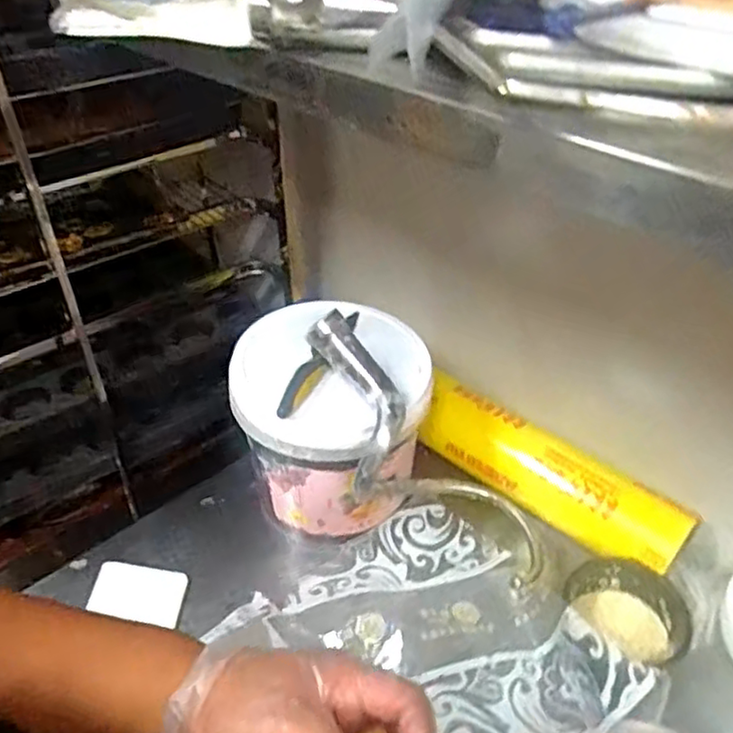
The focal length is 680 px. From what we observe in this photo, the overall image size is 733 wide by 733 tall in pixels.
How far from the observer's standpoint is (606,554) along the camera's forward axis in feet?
2.217

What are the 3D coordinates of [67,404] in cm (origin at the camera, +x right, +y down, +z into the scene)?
(-35.3, 4.5, 80.1)

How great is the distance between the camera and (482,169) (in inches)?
30.63

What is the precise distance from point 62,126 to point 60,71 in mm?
86

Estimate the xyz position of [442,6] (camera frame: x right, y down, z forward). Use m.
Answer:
(0.038, -0.177, 0.335)

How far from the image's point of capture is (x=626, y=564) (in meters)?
0.670

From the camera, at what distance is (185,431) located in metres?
0.990

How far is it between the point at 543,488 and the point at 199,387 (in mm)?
496

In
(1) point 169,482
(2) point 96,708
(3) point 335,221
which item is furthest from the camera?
(1) point 169,482

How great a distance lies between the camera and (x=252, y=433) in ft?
2.144

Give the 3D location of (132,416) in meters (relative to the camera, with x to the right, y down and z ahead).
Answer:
(-0.319, 0.068, 0.925)

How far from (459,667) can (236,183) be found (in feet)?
1.945

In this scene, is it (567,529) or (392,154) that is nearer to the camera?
(567,529)

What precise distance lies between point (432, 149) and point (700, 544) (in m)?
0.516

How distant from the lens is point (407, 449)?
0.725m

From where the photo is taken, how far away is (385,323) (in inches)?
28.80

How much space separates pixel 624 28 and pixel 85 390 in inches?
27.92

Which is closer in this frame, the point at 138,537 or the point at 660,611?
the point at 660,611

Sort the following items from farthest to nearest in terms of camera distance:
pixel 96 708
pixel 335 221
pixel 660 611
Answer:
1. pixel 335 221
2. pixel 660 611
3. pixel 96 708

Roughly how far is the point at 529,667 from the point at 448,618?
86 mm

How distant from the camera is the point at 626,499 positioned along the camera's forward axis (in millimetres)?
688

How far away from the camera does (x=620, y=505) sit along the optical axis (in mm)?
685
